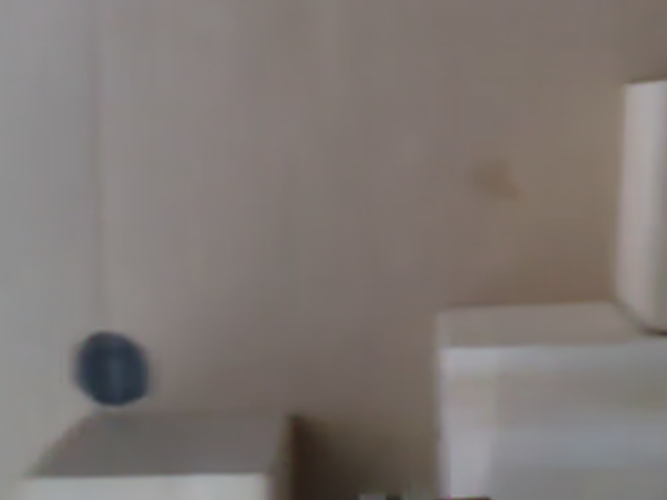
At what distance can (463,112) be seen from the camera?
347 millimetres

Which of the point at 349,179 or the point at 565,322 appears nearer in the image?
the point at 565,322

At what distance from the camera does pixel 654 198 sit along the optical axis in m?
0.292

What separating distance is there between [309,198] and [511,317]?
2.65 inches

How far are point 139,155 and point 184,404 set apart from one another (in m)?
0.073

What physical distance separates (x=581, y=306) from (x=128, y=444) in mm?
130

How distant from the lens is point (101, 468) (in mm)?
310

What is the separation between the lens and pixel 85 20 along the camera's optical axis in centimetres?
35.1

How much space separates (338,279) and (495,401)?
0.075 metres

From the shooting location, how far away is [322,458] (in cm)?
36.0

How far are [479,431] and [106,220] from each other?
128 mm

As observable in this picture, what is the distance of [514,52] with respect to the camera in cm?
34.4

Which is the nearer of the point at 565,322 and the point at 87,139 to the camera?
the point at 565,322

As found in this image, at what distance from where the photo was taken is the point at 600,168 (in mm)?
346

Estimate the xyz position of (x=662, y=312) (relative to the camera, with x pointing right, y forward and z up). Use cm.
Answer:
(7.9, 29.0, -1.5)

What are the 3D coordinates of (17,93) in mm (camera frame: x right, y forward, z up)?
(-90, 354, 45)

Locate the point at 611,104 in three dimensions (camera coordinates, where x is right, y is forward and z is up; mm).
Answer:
(80, 344, 42)

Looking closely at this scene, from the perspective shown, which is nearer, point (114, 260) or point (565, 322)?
point (565, 322)

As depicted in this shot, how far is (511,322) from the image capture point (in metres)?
0.327

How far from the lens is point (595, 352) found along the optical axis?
0.293 meters

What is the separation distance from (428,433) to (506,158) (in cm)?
8.3
